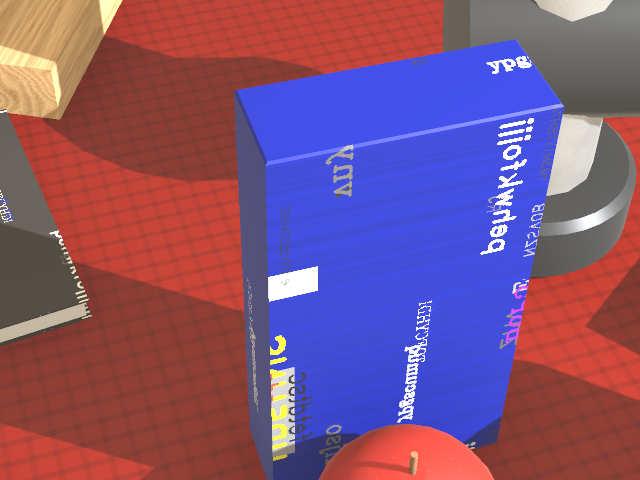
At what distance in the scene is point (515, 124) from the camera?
1.200 feet

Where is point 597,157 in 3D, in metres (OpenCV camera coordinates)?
(0.131, -0.039, 0.566)

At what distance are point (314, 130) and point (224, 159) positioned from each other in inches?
10.31

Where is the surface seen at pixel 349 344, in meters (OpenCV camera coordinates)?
(0.010, 0.036, 0.416)

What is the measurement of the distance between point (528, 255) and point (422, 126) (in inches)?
3.09

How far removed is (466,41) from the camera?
0.486m

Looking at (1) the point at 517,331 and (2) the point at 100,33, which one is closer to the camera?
(1) the point at 517,331

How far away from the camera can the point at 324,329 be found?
0.406 meters

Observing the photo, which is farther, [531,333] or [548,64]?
[531,333]

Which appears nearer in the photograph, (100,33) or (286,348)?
(286,348)

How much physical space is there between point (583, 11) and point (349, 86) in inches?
5.83

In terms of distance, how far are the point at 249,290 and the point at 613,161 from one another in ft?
0.731

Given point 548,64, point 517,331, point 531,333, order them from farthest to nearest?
point 531,333 → point 548,64 → point 517,331

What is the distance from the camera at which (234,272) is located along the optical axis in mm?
558

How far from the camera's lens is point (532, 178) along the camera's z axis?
38.5cm

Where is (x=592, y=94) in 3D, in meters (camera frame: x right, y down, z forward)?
(0.112, -0.060, 0.495)

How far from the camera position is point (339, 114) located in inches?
14.24

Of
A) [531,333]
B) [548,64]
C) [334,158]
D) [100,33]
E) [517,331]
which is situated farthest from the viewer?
[100,33]

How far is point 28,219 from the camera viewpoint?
22.21 inches

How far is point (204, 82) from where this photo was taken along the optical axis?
2.159ft

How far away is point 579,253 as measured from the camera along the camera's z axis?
0.548 metres

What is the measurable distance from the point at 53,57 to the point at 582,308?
295 mm

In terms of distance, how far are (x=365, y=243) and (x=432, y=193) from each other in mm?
27
